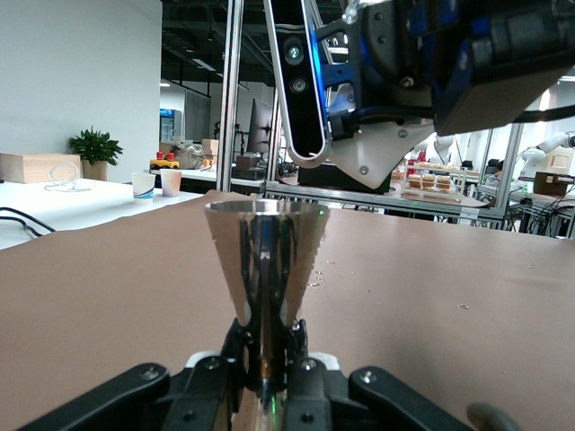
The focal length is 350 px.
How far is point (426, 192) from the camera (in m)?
1.979
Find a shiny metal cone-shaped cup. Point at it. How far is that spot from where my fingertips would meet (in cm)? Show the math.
Where the fingertips would meet: at (268, 351), depth ≈ 16.4 cm
Shiny metal cone-shaped cup: at (266, 240), depth ≈ 10.2 cm
Ahead = object depth - fingertip depth = 10.2 - 16.4 = -6.2 cm
Right of the fingertips ≈ 0.3 cm
Down from the fingertips ≈ -5.6 cm
Total distance = √(ahead² + right² + down²) = √((-6.2)² + 0.3² + (-5.6)²) = 8.4 cm
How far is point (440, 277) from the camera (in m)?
0.599
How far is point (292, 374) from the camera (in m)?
0.114
